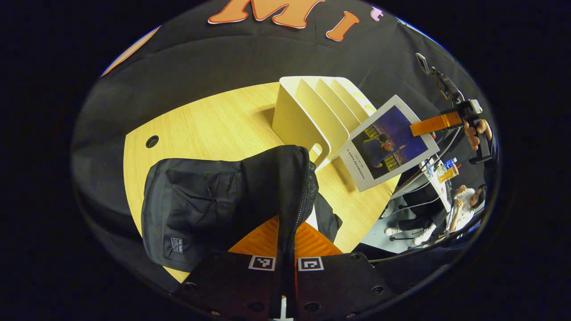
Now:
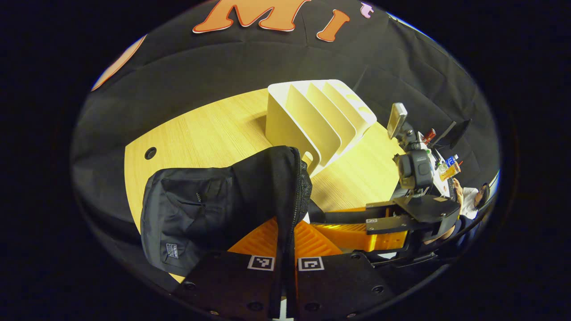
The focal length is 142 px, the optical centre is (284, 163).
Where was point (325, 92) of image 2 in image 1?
[334, 89]
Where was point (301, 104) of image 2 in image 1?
[311, 98]
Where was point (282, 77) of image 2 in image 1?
[289, 72]
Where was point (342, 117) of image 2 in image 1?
[349, 113]
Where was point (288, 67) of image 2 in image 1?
[296, 63]
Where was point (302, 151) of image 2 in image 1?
[311, 146]
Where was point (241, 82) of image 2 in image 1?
[248, 74]
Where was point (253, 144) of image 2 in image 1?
[259, 136]
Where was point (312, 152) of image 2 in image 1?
[321, 143]
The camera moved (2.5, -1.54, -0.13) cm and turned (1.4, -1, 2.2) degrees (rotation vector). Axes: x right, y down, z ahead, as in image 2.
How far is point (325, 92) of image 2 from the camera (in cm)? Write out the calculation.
Same point in image 1: (334, 89)
Lens distortion: too large to triangulate
Depth by eye: about 42.4 cm
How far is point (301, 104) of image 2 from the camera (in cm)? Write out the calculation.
Same point in image 1: (311, 98)
Lens distortion: too large to triangulate
Depth by eye: about 34.5 cm
